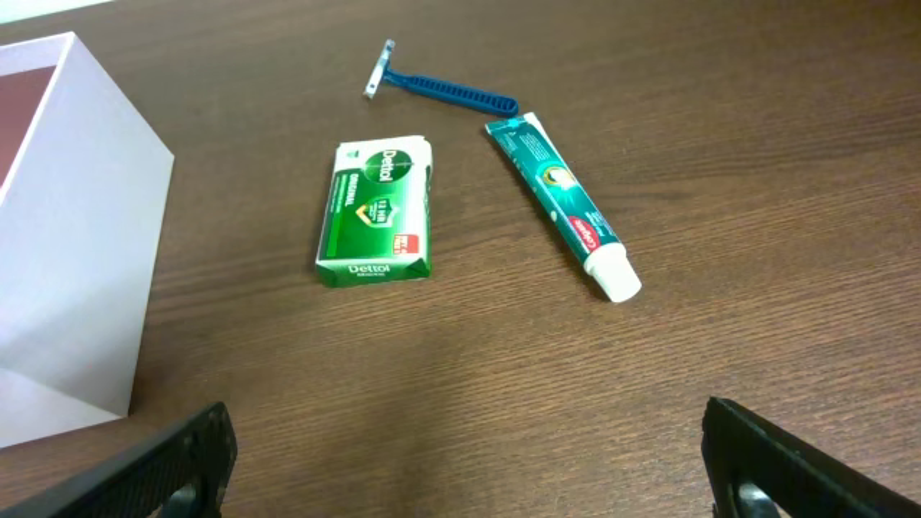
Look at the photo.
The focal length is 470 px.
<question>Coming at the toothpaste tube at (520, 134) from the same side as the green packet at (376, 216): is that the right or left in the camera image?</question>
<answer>Left</answer>
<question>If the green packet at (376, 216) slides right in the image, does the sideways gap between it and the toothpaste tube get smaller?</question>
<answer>Yes</answer>
